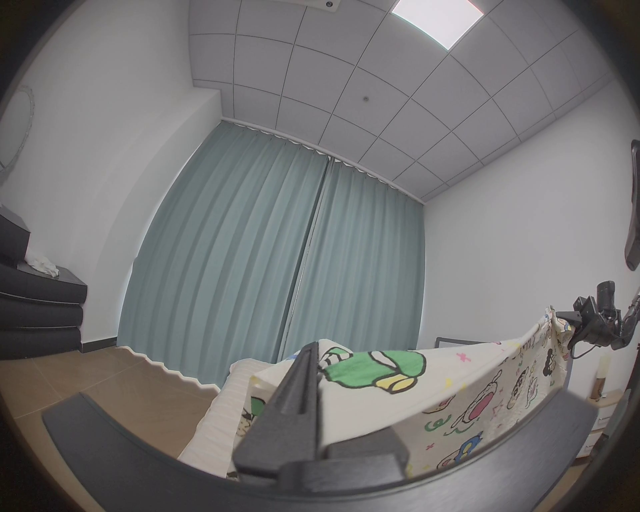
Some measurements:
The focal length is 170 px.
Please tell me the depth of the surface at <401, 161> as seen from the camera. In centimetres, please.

199.6 centimetres.

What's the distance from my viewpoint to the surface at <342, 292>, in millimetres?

1778 millimetres.

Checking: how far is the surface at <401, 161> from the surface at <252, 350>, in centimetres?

277.1 centimetres.

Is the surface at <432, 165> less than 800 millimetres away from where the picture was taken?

No.

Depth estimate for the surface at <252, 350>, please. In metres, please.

1.379 metres.

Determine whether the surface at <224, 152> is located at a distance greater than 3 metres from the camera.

No.

